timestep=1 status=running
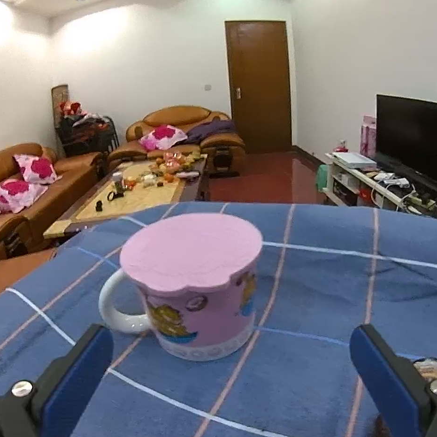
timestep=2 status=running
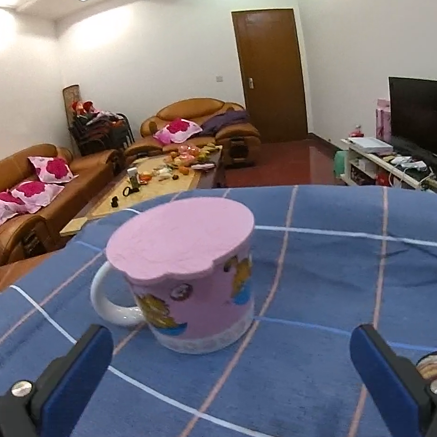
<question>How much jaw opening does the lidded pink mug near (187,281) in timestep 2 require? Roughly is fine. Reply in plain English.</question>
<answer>That'd be about 8 centimeters.</answer>
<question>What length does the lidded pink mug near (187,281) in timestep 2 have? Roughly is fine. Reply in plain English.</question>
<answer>12 centimeters.</answer>
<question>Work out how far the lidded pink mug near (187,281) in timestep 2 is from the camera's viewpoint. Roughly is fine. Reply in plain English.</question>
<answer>Its depth is about 16 centimeters.</answer>
